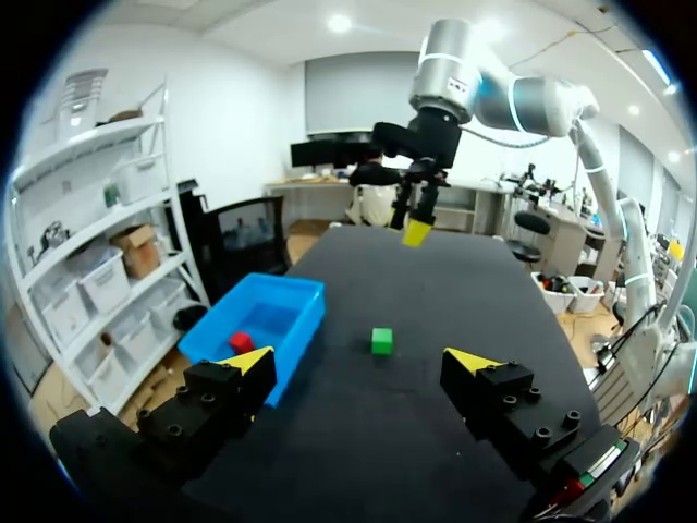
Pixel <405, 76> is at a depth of 239.4 cm.
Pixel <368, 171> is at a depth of 197.0 cm.
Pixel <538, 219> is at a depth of 125.6 cm.
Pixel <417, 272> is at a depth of 58.6 cm.
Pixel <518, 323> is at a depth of 39.0 cm.
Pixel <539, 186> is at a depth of 154.0 cm.
